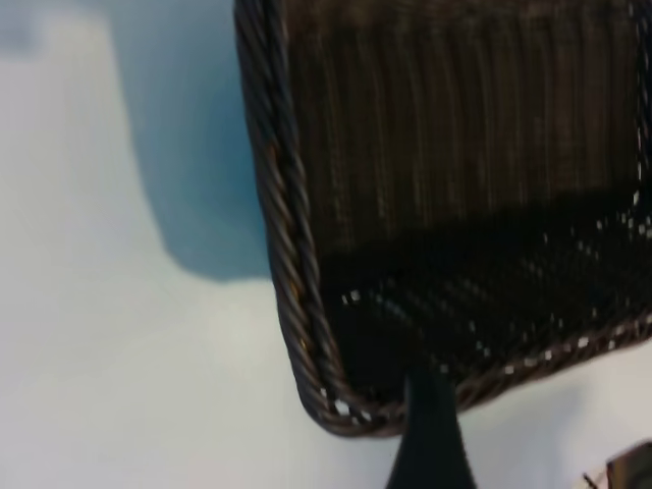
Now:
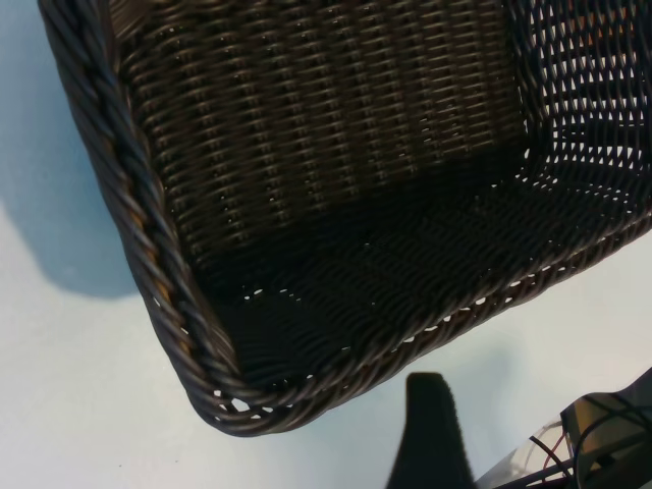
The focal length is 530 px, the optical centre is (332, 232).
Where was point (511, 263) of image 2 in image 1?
[617, 309]
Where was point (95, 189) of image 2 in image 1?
[228, 182]
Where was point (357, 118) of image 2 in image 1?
[475, 142]
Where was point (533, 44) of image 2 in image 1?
out of view
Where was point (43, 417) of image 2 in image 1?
[153, 381]
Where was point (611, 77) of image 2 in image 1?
out of view
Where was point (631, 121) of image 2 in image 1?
out of view
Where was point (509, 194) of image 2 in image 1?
[615, 235]
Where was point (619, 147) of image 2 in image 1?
out of view
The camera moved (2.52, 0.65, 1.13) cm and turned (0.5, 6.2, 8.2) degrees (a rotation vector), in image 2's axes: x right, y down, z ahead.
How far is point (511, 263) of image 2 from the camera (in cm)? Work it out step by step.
Match in image 1: (617, 309)
Lens distortion: small
With the camera's turn undone = (617, 309) rotated by (-0.5, -6.2, -8.2) degrees = (555, 274)
Shift in x = 555 - 511 = 44 px
Pixels from centre = 555 - 332 = 223 px
Depth = (focal length * move right - pixels from centre * move ahead) / shift = (530 * 2.52 - 223 * 1.13) / 44 = (1335.6 - 251.99) / 44 = 1083.61 / 44 = 24.6 cm
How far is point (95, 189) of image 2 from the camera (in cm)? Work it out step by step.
Match in image 1: (228, 182)
Lens distortion: small
With the camera's turn undone = (228, 182) rotated by (-0.5, -6.2, -8.2) degrees = (161, 205)
Shift in x = 161 - 95 = 66 px
Pixels from centre = 161 - 332 = -171 px
Depth = (focal length * move right - pixels from centre * move ahead) / shift = (530 * 2.52 - (-171) * 1.13) / 66 = (1335.6 - (-193.23)) / 66 = 1528.83 / 66 = 23.2 cm
